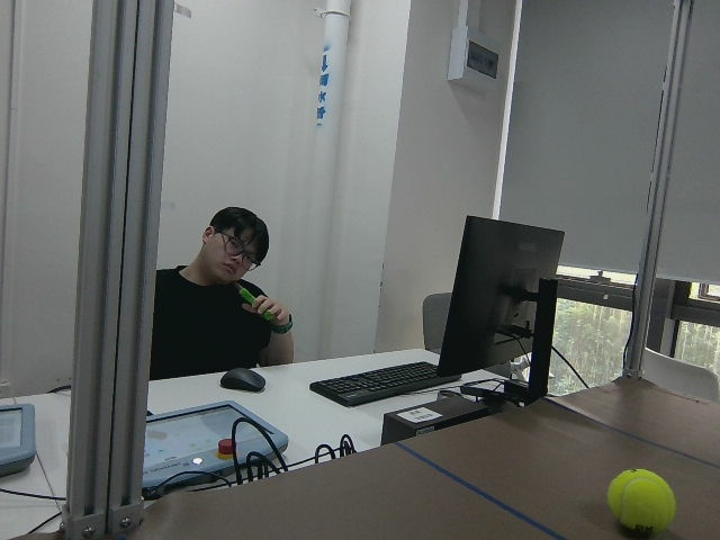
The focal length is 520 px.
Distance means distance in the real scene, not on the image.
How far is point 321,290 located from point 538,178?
129.3 cm

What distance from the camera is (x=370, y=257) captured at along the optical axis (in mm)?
2457

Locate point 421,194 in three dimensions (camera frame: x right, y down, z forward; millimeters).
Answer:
(293, -374, 2501)

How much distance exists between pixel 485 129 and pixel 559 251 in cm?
155.6

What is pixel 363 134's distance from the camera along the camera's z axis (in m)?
2.49

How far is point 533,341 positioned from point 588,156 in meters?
1.78

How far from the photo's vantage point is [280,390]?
123.6 centimetres

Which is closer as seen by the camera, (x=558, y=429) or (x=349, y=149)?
(x=558, y=429)

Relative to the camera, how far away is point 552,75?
8.908 ft

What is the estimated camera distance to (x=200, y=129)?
242.2 cm

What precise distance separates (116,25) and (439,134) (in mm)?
2210

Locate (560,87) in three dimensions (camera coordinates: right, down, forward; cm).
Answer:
(103.3, -95.3, 268.6)

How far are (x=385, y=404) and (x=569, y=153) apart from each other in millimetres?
1973

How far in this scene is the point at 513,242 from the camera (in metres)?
1.13

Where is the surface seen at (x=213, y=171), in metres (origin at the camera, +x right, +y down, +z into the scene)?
(-0.700, -0.479, 2.488)

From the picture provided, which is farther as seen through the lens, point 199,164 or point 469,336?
point 199,164

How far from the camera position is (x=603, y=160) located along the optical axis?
253.8 centimetres

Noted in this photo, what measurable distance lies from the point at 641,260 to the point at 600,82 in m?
1.67

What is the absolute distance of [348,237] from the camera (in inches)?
101.05

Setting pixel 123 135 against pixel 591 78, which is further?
pixel 591 78

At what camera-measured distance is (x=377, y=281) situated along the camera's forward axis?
2.43 m

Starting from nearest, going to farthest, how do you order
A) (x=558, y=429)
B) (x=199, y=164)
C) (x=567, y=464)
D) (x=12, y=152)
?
(x=567, y=464) < (x=558, y=429) < (x=12, y=152) < (x=199, y=164)

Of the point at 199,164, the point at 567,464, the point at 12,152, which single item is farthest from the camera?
the point at 199,164
